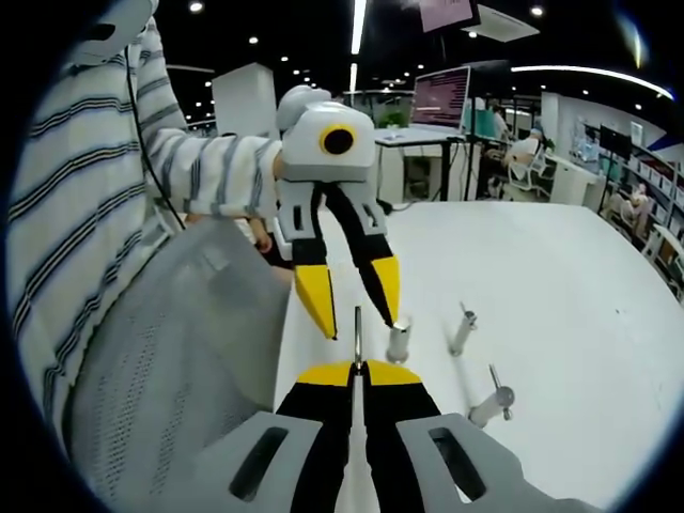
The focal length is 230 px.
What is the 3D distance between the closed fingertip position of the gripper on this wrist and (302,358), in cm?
13.7

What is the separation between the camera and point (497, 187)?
203.0cm

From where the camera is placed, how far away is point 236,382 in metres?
0.199

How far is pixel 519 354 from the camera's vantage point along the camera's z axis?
0.667 feet

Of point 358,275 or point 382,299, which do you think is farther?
point 358,275

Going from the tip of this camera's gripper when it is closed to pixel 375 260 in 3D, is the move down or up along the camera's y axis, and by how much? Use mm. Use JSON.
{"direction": "up", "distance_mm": 63}

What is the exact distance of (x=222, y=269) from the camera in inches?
9.52

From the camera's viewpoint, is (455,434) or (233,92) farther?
(233,92)

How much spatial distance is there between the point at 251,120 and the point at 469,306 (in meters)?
4.753

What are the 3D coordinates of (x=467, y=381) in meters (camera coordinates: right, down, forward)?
(0.121, 0.126, 0.194)

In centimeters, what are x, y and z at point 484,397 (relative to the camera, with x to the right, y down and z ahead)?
(13.5, 14.0, 17.4)

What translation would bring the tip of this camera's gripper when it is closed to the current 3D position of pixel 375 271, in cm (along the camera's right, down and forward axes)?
(1.1, -5.5, 2.9)

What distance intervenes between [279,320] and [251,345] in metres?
0.064

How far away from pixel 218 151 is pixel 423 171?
236.8 centimetres

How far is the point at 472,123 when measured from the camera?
1.394 meters

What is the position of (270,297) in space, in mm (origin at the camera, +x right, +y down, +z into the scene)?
(-116, 51, 303)

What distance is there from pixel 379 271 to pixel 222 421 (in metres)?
0.218

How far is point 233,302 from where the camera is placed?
0.242 m

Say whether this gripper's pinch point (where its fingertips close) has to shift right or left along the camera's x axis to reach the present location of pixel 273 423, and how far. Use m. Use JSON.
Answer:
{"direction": "left", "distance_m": 0.028}

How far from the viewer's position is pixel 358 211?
0.591 ft

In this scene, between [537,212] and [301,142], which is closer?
[301,142]

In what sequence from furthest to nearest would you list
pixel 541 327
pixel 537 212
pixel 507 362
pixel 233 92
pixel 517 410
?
pixel 233 92 → pixel 537 212 → pixel 541 327 → pixel 507 362 → pixel 517 410

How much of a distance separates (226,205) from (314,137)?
17.3 cm

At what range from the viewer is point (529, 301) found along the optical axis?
264 mm

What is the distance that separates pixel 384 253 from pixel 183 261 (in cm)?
21.1

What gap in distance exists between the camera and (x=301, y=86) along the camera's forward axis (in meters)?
0.145

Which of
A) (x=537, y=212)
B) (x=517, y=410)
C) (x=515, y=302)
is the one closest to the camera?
(x=517, y=410)
